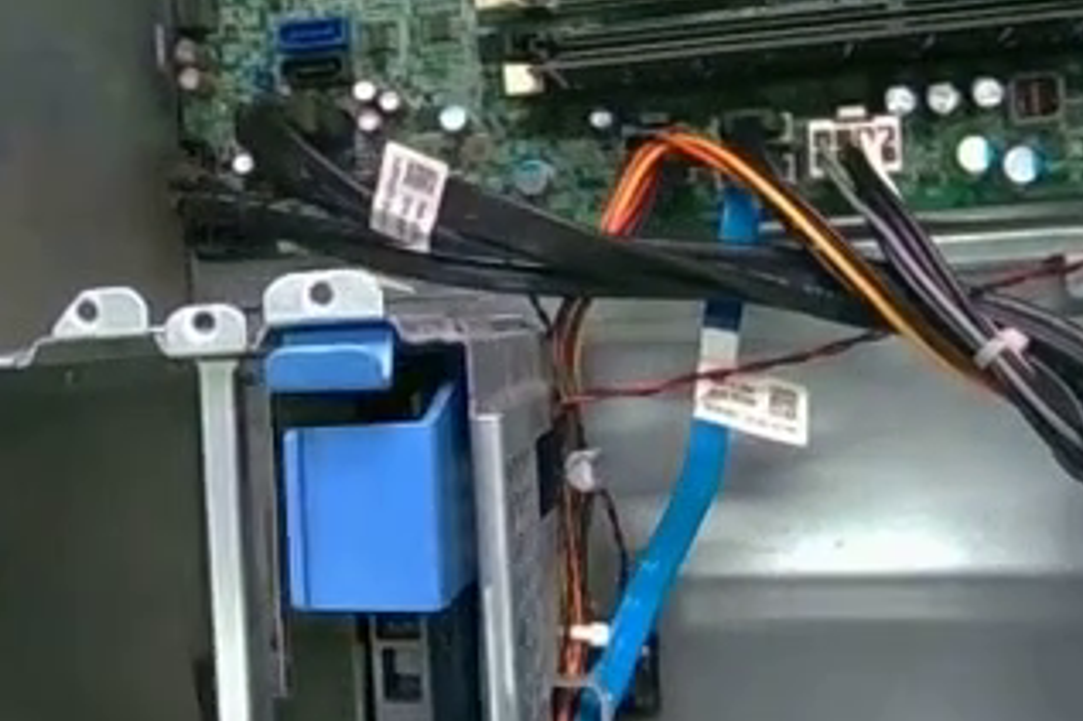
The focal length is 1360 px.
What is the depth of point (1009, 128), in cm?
29.8
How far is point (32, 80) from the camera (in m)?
0.25
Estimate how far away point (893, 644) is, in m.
0.32
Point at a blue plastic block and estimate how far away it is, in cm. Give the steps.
Pixel: (380, 514)
Edge pixels: (372, 422), (383, 613)
Apparent size = sqrt((383 - 372)^2 + (613 - 422)^2) = 191 px
Physical size: about 2.7 cm
Distance from the camera = focal length * physical size / apparent size = 1360 * 2.7 / 191 = 19.2 cm
